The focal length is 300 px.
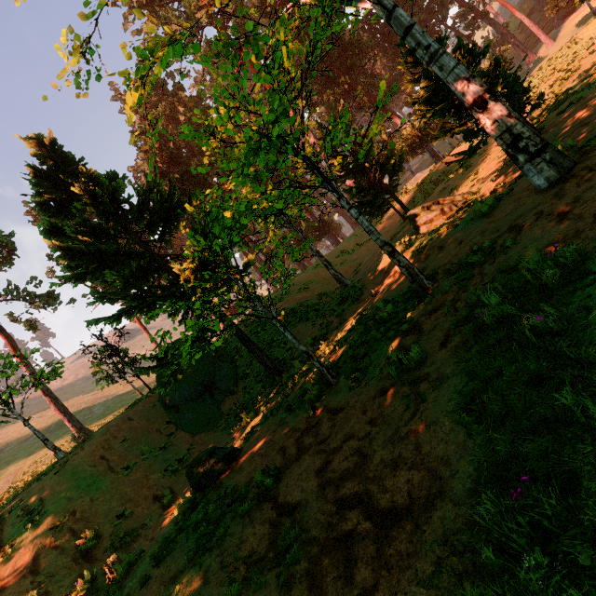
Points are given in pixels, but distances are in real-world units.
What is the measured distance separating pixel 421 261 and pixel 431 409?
22.8 feet

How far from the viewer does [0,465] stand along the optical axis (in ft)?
105

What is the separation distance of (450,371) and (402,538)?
2.28m

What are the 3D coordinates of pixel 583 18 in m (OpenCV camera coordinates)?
(31.16, -30.55, 32.53)

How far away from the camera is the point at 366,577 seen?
9.61 ft

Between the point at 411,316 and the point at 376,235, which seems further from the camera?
the point at 376,235

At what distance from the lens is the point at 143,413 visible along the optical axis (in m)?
15.4

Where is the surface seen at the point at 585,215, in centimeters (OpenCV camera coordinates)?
(453, -130, 470)

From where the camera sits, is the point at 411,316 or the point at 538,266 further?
the point at 411,316

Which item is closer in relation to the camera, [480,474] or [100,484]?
[480,474]

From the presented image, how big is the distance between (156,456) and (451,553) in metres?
13.8

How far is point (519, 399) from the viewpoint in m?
3.10

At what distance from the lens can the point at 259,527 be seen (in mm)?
4801

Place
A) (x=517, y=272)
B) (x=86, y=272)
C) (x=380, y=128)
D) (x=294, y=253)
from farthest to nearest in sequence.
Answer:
(x=380, y=128)
(x=86, y=272)
(x=294, y=253)
(x=517, y=272)

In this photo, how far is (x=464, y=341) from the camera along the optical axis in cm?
471

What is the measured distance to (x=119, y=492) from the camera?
1135 cm

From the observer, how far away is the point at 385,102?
24.5 ft

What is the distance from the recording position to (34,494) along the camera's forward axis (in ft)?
38.5

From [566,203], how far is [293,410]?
734cm

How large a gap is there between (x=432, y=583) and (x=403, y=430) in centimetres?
195

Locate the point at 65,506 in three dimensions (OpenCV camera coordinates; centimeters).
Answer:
(-828, 742, 1062)

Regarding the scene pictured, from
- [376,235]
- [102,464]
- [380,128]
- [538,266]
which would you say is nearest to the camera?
[538,266]

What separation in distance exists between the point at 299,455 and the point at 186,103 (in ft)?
153
